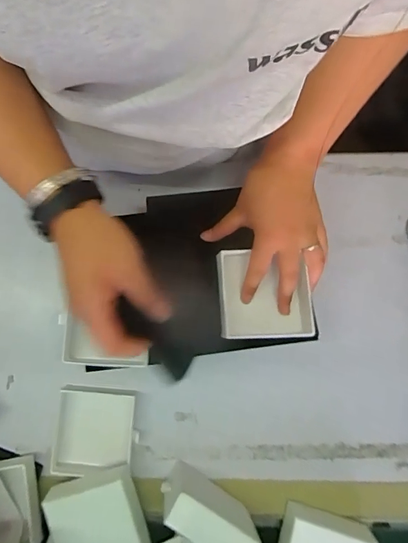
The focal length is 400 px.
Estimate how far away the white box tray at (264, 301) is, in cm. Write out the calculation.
Edge pixels: (219, 294), (311, 294)
Physical size ≈ 9.7 cm
Size in the image = 311 - 219 = 92 px
Distance from the camera = focal length * physical size / size in the image = 400 * 9.7 / 92 = 42.2 cm
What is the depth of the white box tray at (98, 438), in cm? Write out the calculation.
Edge pixels: (80, 388), (80, 476)
Physical size ≈ 10.1 cm
Size in the image = 476 - 388 = 88 px
Distance from the camera = focal length * physical size / size in the image = 400 * 10.1 / 88 = 45.9 cm
